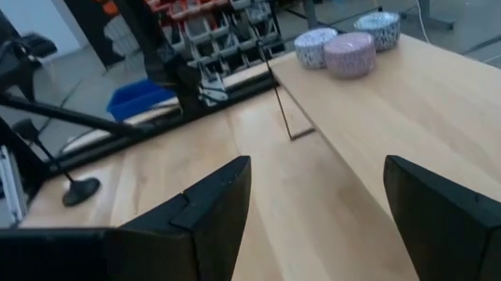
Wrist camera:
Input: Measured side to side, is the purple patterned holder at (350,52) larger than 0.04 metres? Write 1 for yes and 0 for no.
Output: 1
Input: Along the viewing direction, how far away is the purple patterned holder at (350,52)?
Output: about 34.7 centimetres
